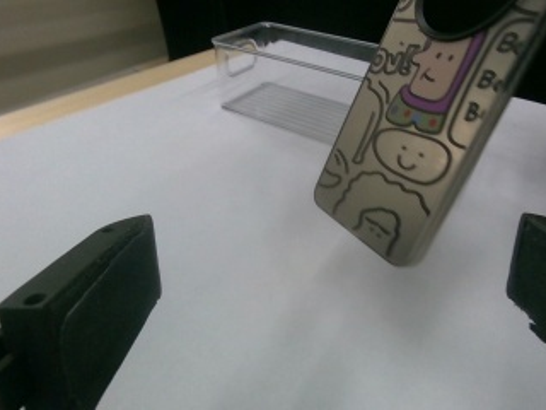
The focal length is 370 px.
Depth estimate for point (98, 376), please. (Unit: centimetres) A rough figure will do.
7 centimetres
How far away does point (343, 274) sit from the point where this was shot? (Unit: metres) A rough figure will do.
0.24 metres
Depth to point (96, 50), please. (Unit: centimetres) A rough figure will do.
154 centimetres
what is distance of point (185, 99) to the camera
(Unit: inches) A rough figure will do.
17 inches
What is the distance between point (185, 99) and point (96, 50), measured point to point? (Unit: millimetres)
1355 millimetres
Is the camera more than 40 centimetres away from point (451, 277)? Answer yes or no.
No
